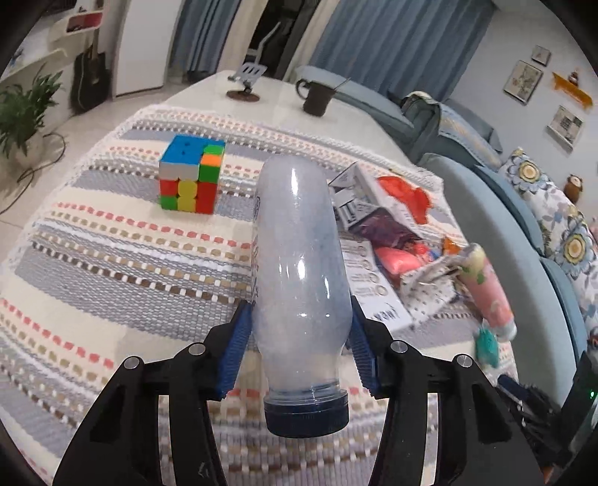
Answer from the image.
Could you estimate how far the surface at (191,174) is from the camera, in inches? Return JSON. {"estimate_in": 6.9}
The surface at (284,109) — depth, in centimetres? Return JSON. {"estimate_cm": 52.2}
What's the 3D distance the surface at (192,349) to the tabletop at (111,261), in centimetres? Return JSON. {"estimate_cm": 13.7}
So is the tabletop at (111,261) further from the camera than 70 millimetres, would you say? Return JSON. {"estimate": true}
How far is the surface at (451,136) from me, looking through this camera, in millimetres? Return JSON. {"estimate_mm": 921}
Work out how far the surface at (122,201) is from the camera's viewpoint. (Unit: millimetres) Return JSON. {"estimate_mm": 181}
